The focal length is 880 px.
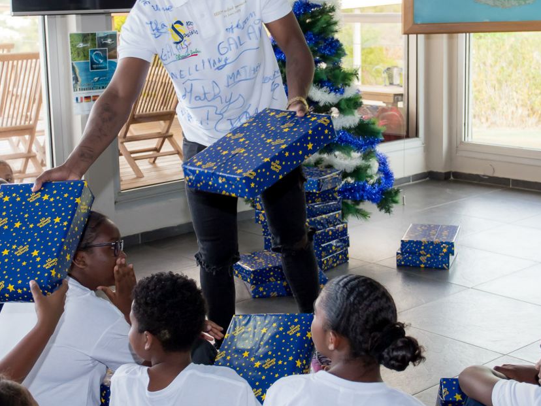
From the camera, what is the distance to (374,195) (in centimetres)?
568

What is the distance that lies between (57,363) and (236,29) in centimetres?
127

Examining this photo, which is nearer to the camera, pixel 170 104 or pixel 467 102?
pixel 170 104

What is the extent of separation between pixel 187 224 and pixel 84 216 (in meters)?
3.77

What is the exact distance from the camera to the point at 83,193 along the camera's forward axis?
2.43m

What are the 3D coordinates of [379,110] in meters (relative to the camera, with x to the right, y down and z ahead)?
(0.95, -0.80, 7.71)

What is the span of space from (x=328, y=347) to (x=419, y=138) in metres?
5.89

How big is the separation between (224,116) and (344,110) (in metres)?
2.60

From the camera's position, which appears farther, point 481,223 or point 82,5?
point 481,223

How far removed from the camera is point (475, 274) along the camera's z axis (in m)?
5.07

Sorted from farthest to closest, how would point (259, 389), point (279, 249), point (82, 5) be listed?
point (82, 5) > point (279, 249) > point (259, 389)

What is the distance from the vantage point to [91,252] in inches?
104

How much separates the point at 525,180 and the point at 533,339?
136 inches

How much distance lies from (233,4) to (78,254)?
1019mm

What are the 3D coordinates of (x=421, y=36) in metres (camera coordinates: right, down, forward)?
(1.30, -1.44, 7.64)

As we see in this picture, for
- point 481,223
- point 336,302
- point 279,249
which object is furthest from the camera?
point 481,223

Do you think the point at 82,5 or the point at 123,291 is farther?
the point at 82,5

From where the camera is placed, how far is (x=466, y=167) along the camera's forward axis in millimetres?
7730

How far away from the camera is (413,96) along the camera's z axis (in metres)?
7.80

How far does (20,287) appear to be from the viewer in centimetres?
221

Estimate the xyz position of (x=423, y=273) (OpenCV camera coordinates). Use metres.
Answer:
(0.87, 0.40, 5.12)

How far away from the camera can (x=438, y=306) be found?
4.55m

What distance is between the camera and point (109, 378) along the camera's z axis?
3.07 metres
